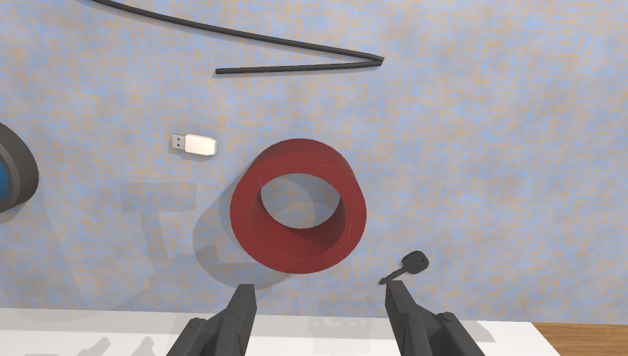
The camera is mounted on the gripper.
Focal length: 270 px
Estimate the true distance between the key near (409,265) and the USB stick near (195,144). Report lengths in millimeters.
About 243 millimeters.
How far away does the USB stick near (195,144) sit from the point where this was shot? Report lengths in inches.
The camera is 9 inches from the USB stick near (195,144).
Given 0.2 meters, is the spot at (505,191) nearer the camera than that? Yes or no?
no
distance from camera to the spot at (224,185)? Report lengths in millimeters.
About 255 millimeters from the camera.
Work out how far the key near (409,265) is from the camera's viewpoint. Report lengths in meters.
That's 0.28 meters.
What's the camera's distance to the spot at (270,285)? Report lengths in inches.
12 inches or so.
